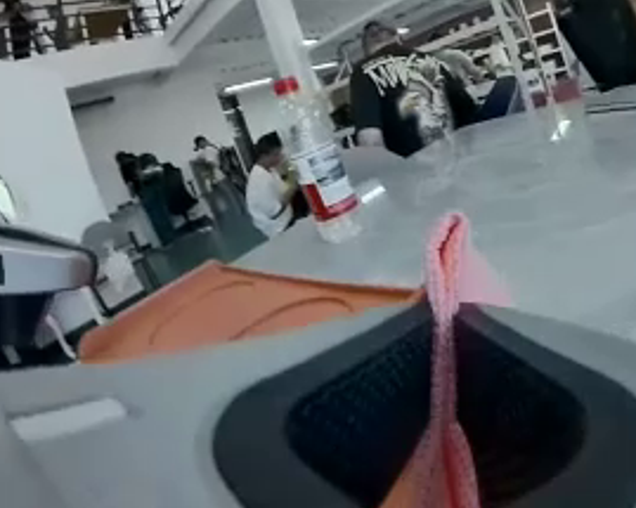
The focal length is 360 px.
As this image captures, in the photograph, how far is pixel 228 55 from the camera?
16.095 feet

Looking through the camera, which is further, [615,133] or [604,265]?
[615,133]

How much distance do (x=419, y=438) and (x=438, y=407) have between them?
0.011m

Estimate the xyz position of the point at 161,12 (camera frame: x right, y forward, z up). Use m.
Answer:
(-2.359, 4.278, 2.990)

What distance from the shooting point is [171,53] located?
14.578 ft

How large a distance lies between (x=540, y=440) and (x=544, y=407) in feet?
0.033

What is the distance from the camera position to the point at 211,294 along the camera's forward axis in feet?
0.995

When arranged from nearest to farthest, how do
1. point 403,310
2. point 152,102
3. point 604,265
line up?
point 403,310, point 604,265, point 152,102

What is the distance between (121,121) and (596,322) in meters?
5.400

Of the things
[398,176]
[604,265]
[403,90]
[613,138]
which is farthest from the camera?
[403,90]

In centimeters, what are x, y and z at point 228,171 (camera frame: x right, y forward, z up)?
(-131.4, 529.6, 112.1)

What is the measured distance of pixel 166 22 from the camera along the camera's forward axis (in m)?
4.378

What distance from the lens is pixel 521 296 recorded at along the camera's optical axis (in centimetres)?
23.0

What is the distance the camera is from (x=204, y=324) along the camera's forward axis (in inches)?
10.04

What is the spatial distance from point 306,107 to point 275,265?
0.723 ft

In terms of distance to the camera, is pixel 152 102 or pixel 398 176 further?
pixel 152 102

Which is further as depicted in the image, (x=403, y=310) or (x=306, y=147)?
(x=306, y=147)

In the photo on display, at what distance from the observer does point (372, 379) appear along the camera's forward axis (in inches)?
3.44

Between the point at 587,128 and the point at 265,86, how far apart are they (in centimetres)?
536.9

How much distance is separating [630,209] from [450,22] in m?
4.285

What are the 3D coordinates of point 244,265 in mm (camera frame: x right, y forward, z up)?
(-110, 587, -19)

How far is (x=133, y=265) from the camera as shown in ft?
10.062

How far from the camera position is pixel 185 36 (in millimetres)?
4221
